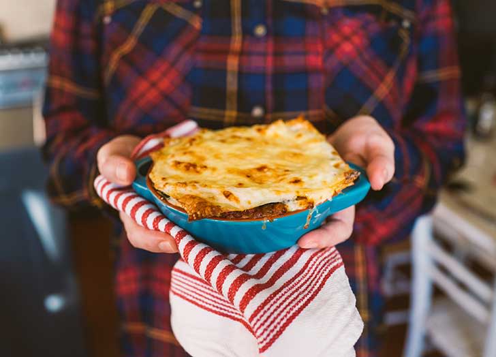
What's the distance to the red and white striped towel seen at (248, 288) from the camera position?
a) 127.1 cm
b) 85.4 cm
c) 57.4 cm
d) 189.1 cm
c
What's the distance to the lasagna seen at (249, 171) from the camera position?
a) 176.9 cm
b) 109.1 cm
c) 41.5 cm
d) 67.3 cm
d
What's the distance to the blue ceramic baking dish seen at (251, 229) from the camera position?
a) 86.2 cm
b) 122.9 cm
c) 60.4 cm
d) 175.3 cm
c
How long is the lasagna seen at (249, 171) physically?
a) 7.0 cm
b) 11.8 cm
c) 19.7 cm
c
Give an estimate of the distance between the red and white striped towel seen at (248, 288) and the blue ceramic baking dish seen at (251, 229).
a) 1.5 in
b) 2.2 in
b
